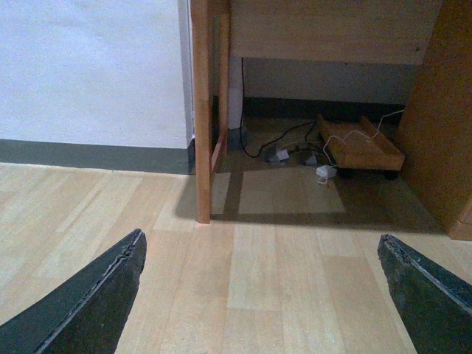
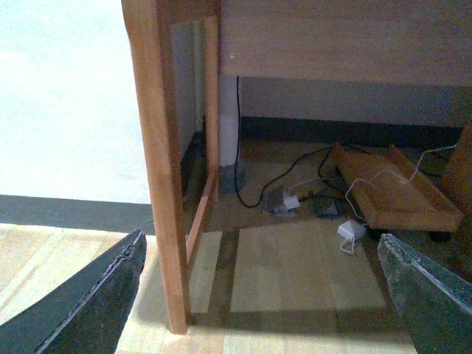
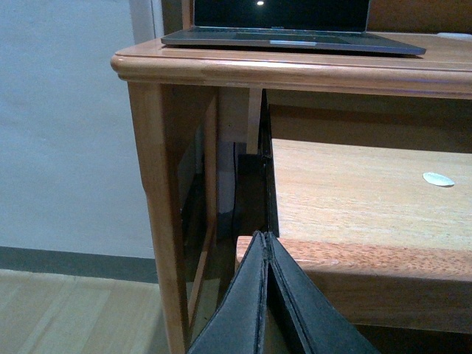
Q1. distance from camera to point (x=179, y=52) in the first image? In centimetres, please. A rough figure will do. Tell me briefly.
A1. It's roughly 97 cm from the lens.

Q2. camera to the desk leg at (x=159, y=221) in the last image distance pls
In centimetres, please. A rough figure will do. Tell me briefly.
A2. Roughly 42 cm from the viewpoint.

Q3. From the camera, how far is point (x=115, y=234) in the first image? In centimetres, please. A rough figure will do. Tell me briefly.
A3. I'd estimate 85 cm.

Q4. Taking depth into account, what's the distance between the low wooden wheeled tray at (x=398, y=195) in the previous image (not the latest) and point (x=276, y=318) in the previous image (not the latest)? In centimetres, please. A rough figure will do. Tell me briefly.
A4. Around 57 cm.

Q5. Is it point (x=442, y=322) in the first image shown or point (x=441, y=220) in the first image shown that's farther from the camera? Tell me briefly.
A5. My answer is point (x=441, y=220) in the first image shown.

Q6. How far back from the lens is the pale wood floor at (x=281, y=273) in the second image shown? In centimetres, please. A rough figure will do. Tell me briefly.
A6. Depth: 73 cm.

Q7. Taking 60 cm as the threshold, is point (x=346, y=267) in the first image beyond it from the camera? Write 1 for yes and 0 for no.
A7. 1

